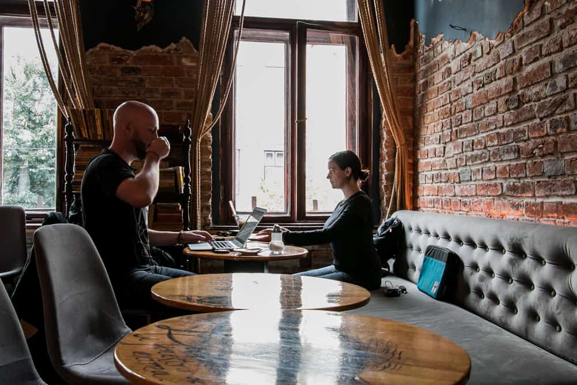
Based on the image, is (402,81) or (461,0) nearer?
(461,0)

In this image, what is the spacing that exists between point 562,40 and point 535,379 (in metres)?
1.60

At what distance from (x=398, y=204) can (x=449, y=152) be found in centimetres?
71

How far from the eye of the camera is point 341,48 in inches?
169

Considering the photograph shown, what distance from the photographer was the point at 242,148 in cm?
414

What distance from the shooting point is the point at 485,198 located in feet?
9.66

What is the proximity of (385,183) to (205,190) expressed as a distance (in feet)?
5.27

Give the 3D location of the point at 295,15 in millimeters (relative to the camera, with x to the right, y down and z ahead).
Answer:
(60, -1591, 4188)

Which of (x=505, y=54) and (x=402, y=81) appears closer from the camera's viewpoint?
(x=505, y=54)

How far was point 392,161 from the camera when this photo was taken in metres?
4.19

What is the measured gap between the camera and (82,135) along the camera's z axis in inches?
139

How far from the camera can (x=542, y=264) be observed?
1.94m

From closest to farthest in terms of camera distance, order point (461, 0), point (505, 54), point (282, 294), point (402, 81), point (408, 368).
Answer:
point (408, 368) < point (282, 294) < point (505, 54) < point (461, 0) < point (402, 81)

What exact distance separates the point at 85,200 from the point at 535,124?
2.27m

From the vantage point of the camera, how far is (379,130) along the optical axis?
14.1 ft

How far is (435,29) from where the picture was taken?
373 centimetres

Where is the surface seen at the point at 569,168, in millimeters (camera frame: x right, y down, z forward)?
(1330, -112, 2205)

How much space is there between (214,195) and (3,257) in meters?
1.64

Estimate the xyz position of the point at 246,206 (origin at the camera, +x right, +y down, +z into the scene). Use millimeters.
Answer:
(-371, 128, 4137)

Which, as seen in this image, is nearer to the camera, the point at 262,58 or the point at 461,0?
the point at 461,0

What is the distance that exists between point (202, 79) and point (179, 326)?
9.99 ft

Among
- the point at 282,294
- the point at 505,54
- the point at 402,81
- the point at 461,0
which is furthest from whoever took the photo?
the point at 402,81

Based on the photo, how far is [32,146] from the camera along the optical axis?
3934 mm
